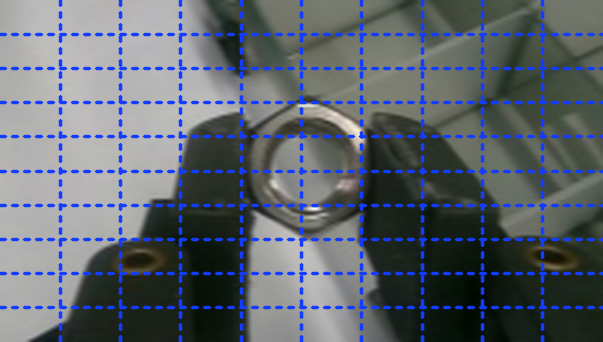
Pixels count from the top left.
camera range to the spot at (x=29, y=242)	0.19 m.
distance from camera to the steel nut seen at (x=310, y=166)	0.19 m.
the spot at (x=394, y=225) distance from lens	0.08 m.
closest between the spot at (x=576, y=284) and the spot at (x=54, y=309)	The spot at (x=576, y=284).
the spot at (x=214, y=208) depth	0.07 m.
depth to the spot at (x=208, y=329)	0.07 m.
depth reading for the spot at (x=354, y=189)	0.09 m.
